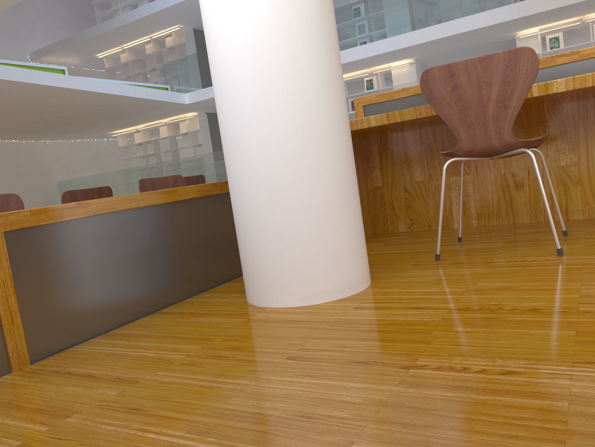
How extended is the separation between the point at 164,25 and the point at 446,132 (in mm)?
10801

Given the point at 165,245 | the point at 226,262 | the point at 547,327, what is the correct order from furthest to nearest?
the point at 226,262, the point at 165,245, the point at 547,327

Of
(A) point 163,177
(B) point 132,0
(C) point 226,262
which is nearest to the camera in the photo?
(C) point 226,262

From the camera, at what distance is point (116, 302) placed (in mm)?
1644

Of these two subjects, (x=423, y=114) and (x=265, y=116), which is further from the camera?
(x=423, y=114)

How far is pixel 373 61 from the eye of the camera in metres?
9.24

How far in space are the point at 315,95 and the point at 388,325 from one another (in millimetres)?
700

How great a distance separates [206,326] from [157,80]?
40.2 feet

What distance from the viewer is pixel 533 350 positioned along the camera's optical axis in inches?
38.8

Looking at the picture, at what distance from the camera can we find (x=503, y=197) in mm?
2515

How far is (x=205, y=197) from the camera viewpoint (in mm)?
2053

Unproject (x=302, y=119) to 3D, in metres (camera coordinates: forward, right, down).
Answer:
(1.51, 0.01, -0.31)

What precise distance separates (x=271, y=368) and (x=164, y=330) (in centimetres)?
54

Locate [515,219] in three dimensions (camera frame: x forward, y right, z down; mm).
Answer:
(2502, 1059, -21)

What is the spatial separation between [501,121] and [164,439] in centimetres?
147

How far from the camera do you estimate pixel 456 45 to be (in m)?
8.88

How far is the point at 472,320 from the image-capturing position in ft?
3.95

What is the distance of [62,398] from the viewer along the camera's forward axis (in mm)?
1102

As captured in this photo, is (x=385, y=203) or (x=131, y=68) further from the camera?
(x=131, y=68)

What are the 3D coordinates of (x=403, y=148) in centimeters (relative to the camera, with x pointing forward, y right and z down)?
(272, 56, -39)

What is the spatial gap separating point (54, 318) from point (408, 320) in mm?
979

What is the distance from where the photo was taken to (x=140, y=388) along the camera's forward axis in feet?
3.58

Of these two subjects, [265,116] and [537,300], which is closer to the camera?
[537,300]
